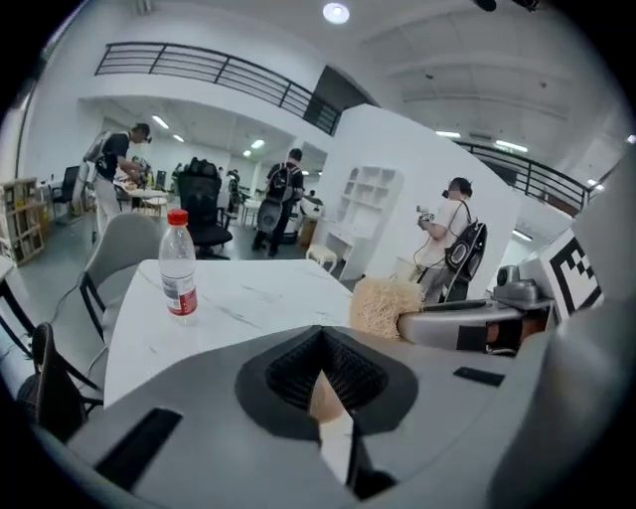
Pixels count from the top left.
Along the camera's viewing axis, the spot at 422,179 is 1.8 m out.
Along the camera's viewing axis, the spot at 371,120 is 2.5 m out.
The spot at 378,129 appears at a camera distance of 2.3 m.
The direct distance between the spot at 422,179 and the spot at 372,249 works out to 1.3 m.
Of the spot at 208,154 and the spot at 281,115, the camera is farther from the spot at 208,154.
